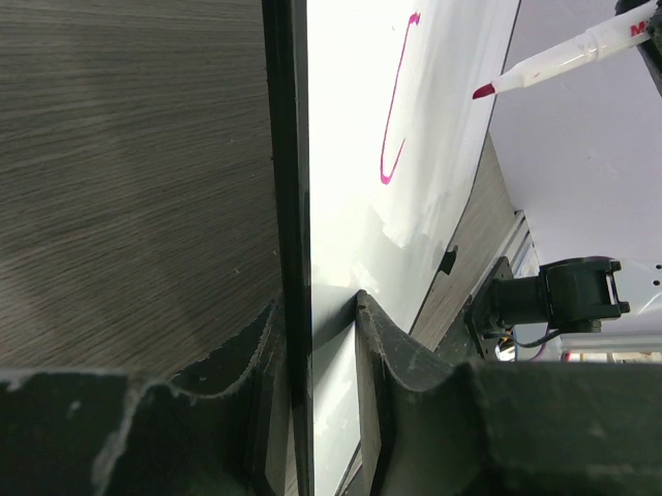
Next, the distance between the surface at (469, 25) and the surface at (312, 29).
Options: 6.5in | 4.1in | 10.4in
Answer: 6.5in
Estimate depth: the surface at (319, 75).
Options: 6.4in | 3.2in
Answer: 3.2in
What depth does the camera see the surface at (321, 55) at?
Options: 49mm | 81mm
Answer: 81mm
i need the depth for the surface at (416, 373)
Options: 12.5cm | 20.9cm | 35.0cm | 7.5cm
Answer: 7.5cm
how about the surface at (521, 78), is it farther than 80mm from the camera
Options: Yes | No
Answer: Yes
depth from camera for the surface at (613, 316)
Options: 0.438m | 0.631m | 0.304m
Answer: 0.438m
